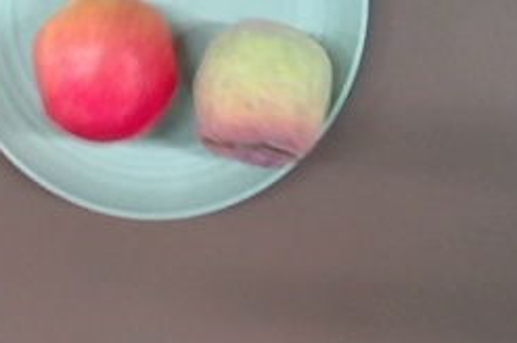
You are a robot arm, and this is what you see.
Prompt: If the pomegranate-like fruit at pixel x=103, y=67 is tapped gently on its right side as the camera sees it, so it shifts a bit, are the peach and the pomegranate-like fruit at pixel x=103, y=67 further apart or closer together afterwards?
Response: further apart

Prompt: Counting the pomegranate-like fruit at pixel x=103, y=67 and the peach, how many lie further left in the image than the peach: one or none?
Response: one

